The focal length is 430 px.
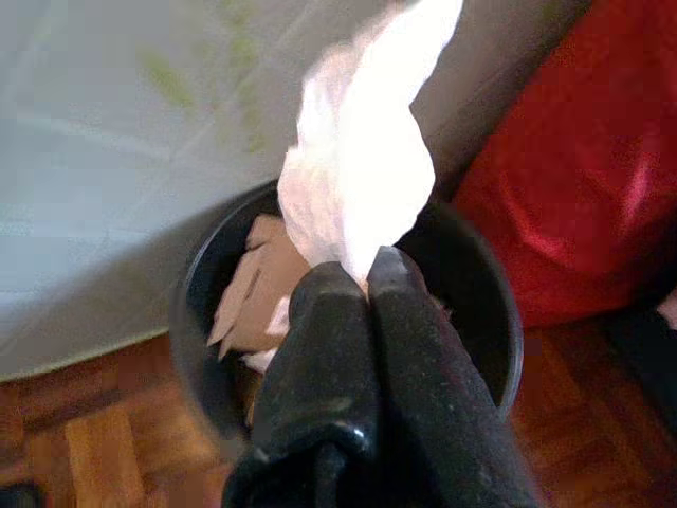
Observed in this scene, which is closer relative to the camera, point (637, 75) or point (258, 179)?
point (637, 75)

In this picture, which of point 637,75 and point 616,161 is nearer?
point 637,75

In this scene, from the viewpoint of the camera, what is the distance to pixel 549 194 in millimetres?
399

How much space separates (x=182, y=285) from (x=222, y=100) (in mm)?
170

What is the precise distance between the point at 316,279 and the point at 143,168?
0.30 m

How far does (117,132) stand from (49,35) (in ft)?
0.27

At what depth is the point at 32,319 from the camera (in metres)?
0.47

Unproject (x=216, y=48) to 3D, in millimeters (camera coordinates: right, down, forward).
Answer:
(-74, -124, 260)

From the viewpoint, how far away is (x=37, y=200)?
31.1 cm

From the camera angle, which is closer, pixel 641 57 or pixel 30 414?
pixel 641 57

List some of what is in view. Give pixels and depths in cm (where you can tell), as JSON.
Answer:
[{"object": "wood floor", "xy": [85, 433], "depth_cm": 56.7}, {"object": "crumpled white tissue", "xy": [360, 159]}, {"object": "black waste bin", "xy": [480, 290]}]

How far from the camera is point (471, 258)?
0.41 m

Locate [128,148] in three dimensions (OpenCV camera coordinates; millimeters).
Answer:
(-150, -73, 304)

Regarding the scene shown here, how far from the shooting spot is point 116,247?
0.41m

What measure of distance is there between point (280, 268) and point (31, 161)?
0.23 m

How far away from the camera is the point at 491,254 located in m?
0.40

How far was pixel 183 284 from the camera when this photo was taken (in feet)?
1.25

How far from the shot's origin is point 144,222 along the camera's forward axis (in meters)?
0.39
